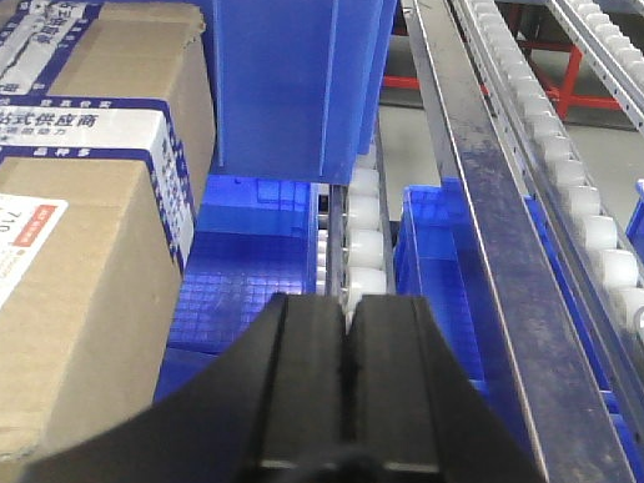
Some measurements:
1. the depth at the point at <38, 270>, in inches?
Depth: 8.3 in.
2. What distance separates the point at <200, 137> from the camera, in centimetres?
34.5 cm or so.
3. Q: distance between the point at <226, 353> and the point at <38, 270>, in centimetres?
Somewhere around 13.9 cm.
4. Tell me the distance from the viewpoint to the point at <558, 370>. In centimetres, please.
Looks like 29.2 cm.
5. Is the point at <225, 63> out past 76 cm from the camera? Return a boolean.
False
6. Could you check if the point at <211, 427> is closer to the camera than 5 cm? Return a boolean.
False
